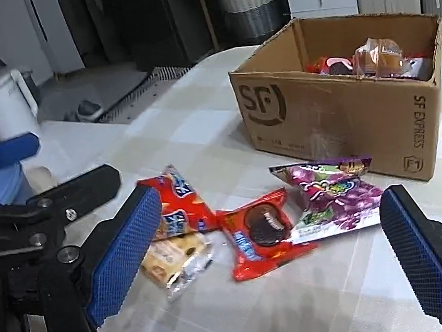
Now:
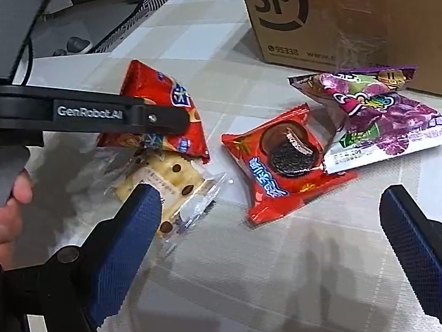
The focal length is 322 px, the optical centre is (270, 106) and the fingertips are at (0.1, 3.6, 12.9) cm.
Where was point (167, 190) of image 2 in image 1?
[174, 251]
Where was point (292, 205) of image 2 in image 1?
[267, 267]
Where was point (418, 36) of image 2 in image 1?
[374, 130]
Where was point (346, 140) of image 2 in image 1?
[308, 219]
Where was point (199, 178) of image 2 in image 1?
[199, 242]
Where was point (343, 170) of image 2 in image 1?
[307, 242]
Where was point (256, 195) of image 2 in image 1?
[239, 259]
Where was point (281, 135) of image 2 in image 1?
[260, 214]
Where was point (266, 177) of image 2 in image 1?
[247, 246]
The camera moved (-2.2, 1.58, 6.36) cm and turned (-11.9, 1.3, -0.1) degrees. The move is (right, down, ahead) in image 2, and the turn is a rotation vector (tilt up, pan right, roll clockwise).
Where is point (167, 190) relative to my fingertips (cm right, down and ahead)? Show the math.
Match in image 1: (174, 251)
Lens distortion: too large to triangulate
Estimated depth ≈ 20.7 cm
Right of the camera ≈ -7.1 cm
Down from the camera ≈ 5.7 cm
From the fingertips = (right, down, depth) - fingertips = (-7.1, 5.7, 20.7) - (0.1, 3.6, 12.9) = (-7.2, 2.1, 7.8) cm
If I closed now, would that point be between the fingertips? no
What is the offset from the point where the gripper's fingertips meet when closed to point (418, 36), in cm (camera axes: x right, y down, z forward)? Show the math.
Match in image 1: (374, 130)
Lens distortion: too large to triangulate
Estimated depth ≈ 21.5 cm
Right of the camera ≈ 10.9 cm
Down from the camera ≈ -5.2 cm
From the fingertips = (right, down, depth) - fingertips = (10.9, -5.2, 21.5) - (0.1, 3.6, 12.9) = (10.8, -8.8, 8.6) cm
If I closed now, would that point be between the fingertips? no
